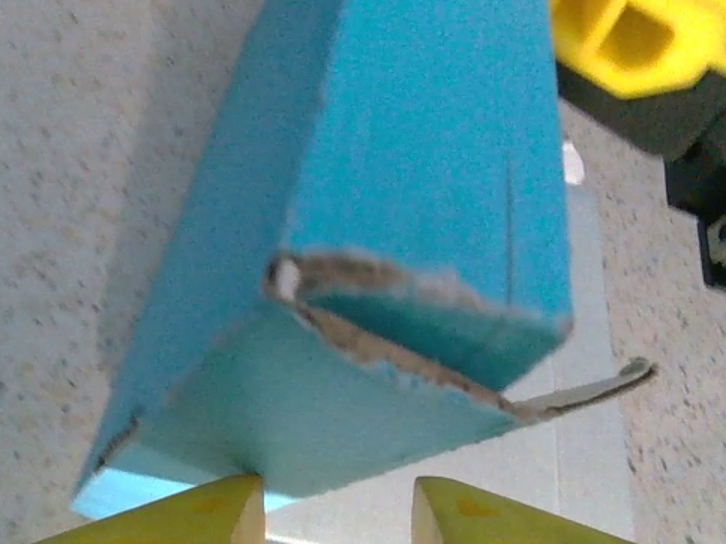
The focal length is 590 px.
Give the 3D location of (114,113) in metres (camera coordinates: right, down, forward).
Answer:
(-0.098, -0.063, 0.226)

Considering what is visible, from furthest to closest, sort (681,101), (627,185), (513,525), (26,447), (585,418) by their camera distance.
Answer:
(627,185), (585,418), (26,447), (681,101), (513,525)

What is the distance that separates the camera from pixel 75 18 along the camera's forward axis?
244 mm

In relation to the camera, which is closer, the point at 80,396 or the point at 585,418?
the point at 80,396

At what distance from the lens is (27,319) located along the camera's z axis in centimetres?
17.4

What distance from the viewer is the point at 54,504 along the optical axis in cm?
15.1

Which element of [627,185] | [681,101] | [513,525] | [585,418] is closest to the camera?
[513,525]

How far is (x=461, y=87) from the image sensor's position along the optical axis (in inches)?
2.45

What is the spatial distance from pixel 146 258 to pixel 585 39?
152 millimetres

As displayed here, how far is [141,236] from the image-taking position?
0.20 m

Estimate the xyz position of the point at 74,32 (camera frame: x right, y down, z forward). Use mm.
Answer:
(-121, -101, 240)

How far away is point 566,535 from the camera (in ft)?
0.23

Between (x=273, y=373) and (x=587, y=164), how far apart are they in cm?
29.8

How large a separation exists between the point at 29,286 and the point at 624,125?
172mm

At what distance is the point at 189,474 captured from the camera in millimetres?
98

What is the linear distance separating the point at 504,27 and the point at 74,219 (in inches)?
6.76

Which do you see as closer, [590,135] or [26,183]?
[26,183]

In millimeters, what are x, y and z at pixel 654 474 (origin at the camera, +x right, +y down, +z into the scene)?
(113, 79, 228)

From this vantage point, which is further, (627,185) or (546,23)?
(627,185)

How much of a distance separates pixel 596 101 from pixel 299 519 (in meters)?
0.14

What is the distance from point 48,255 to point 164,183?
0.05m

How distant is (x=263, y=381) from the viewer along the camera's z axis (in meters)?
0.06

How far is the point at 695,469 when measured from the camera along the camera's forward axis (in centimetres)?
23.6
